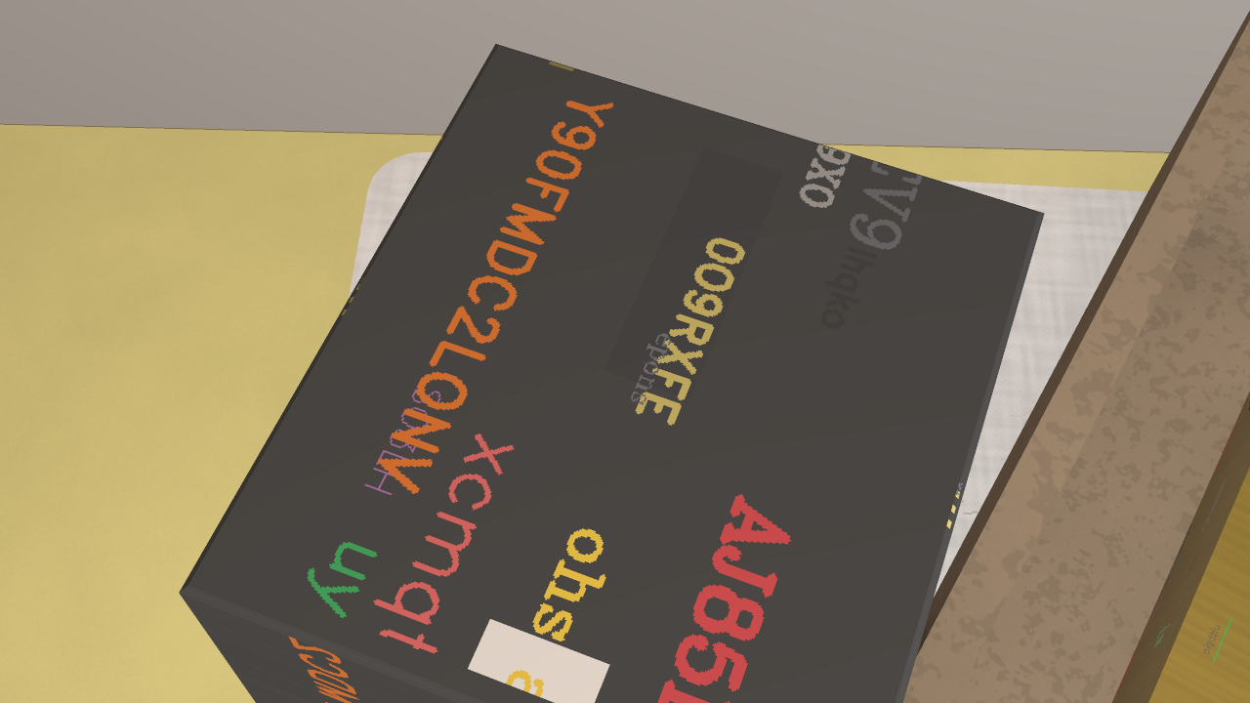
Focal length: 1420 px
What's the camera's distance to the surface at column 732, row 192 in millimeters?
166 millimetres.
What is the distance between the camera and the surface at column 644, row 267 in millimeters?
161 millimetres.
Based on this photo, what's the distance between the surface at column 1139, row 623 and the surface at column 644, row 267 in millimeters?
244 millimetres.
Depth reading at the surface at column 1139, row 623 in millimeters?
355 millimetres.
When you look at this picture and think about how far things are from the camera, which would you say is nearer, the surface at column 1192, row 695 or the surface at column 958, row 445?
The surface at column 958, row 445.
Work out how far the surface at column 862, row 515 is from the camera's viewpoint. Report lengths in millimeters.
146 millimetres.
Estimate depth: the surface at column 1206, row 654. Report lengths in millimeters.
311 millimetres.
